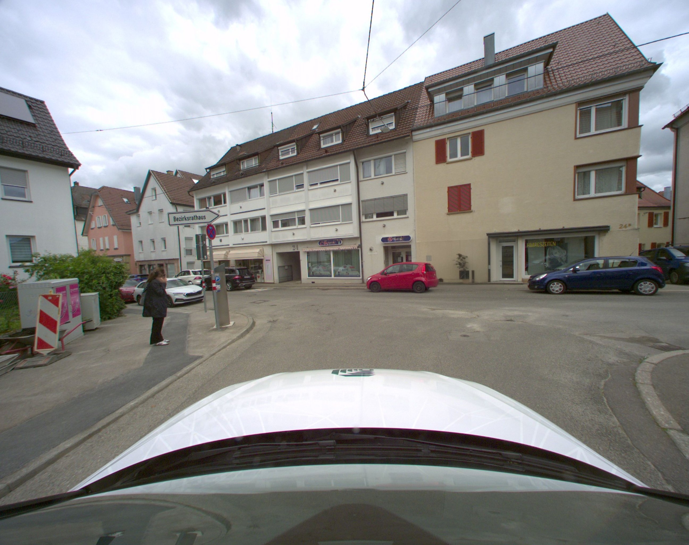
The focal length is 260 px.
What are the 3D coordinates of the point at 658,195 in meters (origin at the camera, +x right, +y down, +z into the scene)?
(29.91, -7.19, 24.92)

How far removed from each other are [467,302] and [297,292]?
10118mm

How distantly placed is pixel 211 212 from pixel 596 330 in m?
9.68

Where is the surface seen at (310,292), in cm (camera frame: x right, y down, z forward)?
(-232, 129, 1540)

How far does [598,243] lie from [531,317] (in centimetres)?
925

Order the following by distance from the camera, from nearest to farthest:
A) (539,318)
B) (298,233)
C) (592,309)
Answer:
(539,318)
(592,309)
(298,233)

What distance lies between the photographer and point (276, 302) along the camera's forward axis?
1255 centimetres

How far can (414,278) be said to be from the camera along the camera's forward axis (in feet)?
42.8

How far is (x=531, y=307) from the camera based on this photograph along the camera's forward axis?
322 inches

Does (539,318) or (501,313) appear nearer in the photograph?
(539,318)

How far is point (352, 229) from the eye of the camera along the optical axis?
1804 centimetres

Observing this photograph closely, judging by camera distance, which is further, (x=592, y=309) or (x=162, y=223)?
(x=162, y=223)

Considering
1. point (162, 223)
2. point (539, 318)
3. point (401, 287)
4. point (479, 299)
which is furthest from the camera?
point (162, 223)

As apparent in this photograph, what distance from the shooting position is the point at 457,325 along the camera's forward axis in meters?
6.60

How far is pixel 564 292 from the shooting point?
10.9 metres

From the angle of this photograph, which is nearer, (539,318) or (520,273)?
(539,318)

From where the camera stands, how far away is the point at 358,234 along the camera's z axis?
18.1m

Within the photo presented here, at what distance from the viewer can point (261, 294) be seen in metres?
16.1

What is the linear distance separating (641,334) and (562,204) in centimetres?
984

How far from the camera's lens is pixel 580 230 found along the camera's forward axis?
1251cm

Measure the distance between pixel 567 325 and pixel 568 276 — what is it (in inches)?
211

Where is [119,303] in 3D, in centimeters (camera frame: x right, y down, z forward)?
(-975, 136, 1094)

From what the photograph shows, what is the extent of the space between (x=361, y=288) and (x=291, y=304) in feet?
18.9
